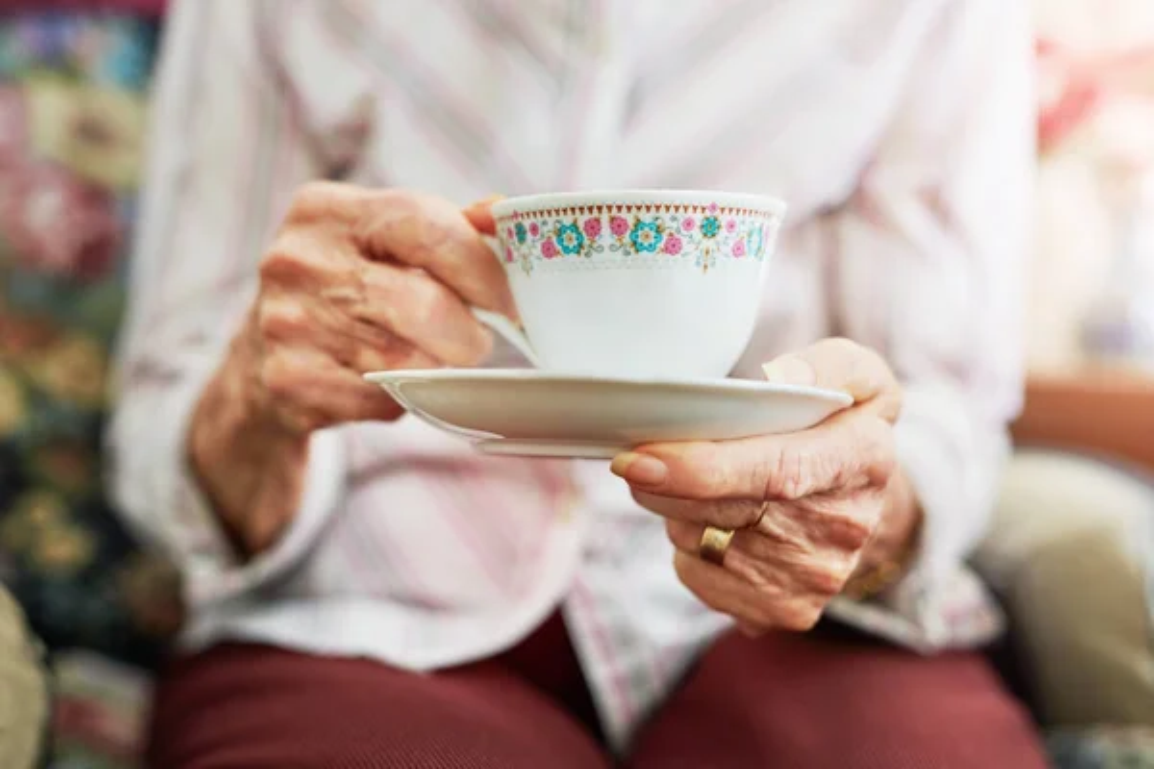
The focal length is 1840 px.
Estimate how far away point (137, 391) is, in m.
0.855
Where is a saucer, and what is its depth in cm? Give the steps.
Pixel: (601, 408)
Opposite edges: (366, 377), (847, 404)
Apparent span = sqrt((847 - 366)^2 + (404 - 377)^2) = 482 px
Real span: about 14.0 cm
Depth = focal length * real span / apparent span = 1840 * 14.0 / 482 = 53.4 cm
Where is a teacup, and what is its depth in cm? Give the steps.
Pixel: (639, 279)
Opposite edges: (508, 275), (762, 279)
Apparent span = sqrt((762 - 508)^2 + (279 - 275)^2) = 254 px
Real span: about 8.0 cm
Depth = focal length * real span / apparent span = 1840 * 8.0 / 254 = 58.0 cm
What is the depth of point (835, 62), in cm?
82.6
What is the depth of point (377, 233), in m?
0.624
